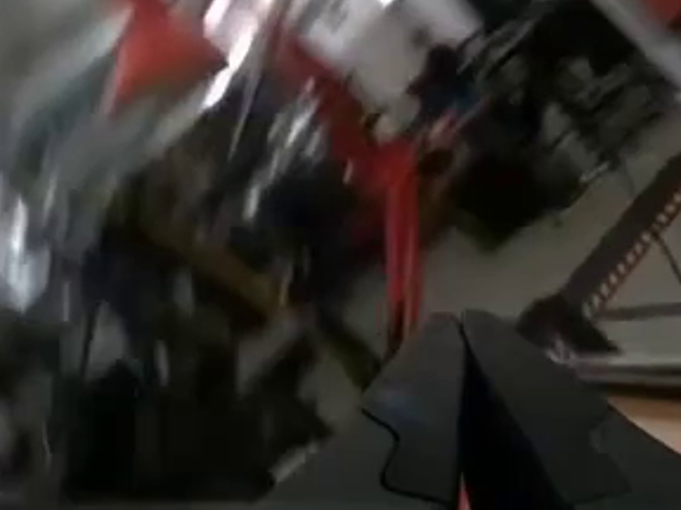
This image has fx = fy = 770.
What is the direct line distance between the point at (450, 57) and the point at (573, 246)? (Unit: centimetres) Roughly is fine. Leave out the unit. 165
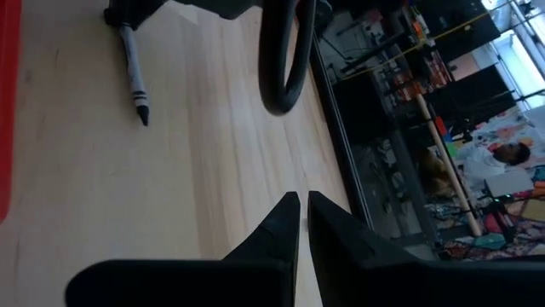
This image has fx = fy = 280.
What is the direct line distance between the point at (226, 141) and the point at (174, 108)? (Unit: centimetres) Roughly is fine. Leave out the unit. 5
